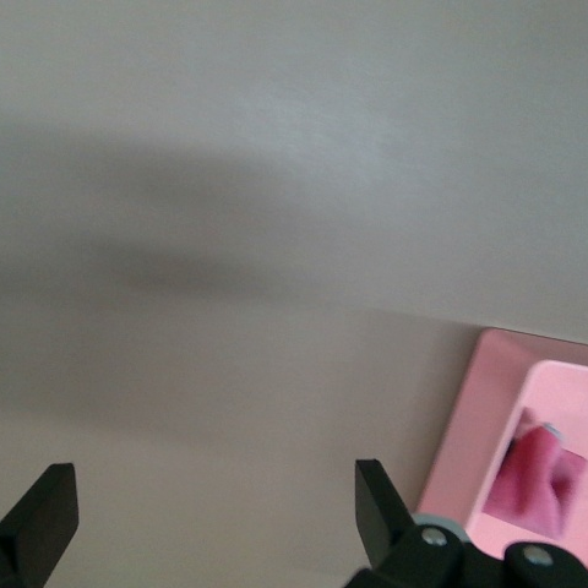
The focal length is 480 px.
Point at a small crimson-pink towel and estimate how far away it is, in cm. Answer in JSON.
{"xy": [533, 493], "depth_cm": 43.3}
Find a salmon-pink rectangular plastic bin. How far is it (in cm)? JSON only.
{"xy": [580, 388], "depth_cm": 49.0}
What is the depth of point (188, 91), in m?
0.407
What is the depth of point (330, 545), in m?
0.547
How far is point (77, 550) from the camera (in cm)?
54.8
